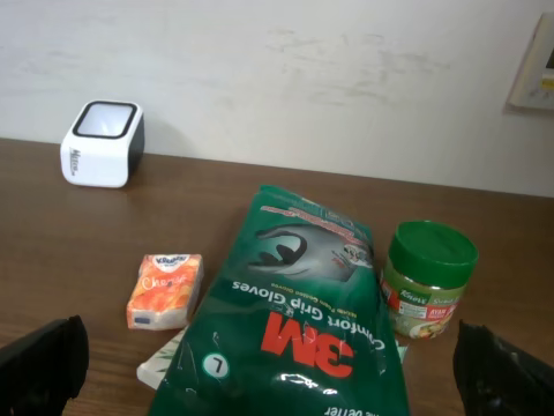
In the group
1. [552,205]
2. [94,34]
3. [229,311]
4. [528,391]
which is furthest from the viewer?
[552,205]

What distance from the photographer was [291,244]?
0.321 meters

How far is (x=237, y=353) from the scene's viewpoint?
21.1 cm

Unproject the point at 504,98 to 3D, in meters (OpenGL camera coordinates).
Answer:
(0.335, 0.161, -0.560)

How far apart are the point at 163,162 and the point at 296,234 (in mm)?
344

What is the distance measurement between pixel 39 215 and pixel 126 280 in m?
0.168

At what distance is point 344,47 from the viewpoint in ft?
1.757

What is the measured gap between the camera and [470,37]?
1.710 ft

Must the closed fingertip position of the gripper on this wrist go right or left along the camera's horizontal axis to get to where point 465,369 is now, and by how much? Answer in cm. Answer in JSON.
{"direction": "right", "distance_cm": 4.9}

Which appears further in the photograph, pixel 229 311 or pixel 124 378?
pixel 124 378

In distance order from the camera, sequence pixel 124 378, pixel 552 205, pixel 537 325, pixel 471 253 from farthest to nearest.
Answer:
1. pixel 552 205
2. pixel 537 325
3. pixel 471 253
4. pixel 124 378

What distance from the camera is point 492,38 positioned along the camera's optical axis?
52.1 cm

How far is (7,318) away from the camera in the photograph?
0.298 metres

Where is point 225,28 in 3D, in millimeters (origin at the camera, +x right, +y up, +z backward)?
(-74, 256, -529)

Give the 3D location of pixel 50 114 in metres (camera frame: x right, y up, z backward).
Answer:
(-0.377, 0.155, -0.603)

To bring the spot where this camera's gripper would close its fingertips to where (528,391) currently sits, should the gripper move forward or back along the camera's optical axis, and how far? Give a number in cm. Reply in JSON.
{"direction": "back", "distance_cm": 2.4}

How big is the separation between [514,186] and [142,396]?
24.91 inches

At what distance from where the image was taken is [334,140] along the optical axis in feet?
1.981

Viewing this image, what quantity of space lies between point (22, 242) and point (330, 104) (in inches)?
17.52

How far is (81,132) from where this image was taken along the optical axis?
49.7cm

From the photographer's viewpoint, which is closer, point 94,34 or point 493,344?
point 493,344

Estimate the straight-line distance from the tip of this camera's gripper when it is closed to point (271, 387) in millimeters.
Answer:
123

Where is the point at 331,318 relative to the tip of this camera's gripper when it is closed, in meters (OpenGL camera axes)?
(0.041, -0.040, -0.162)

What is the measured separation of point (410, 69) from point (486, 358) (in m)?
0.538

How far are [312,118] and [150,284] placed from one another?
0.377m

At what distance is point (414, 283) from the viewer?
298 millimetres

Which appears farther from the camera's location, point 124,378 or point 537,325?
point 537,325
